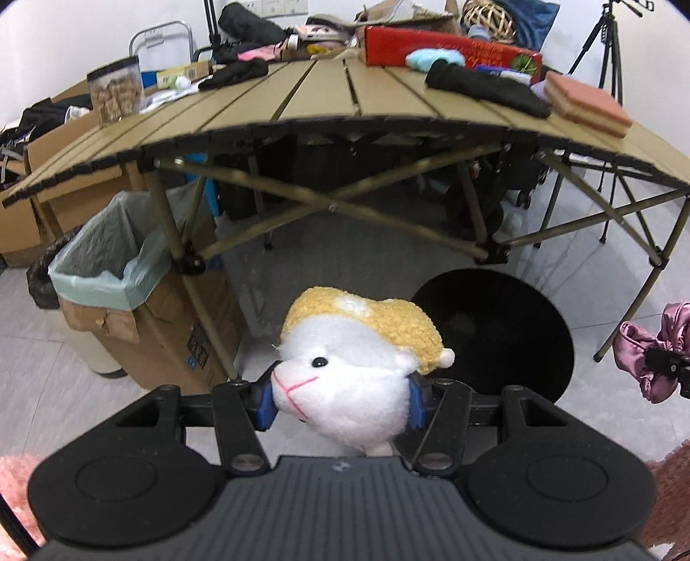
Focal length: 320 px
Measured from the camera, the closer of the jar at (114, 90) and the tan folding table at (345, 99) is the tan folding table.
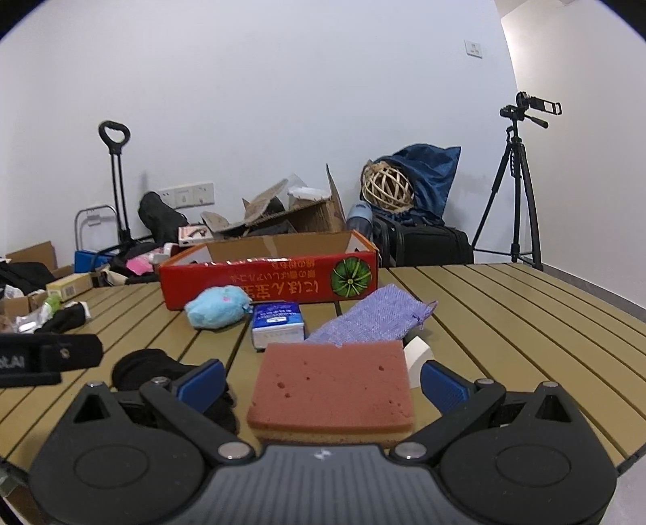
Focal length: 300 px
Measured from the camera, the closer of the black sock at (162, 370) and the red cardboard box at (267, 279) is the black sock.
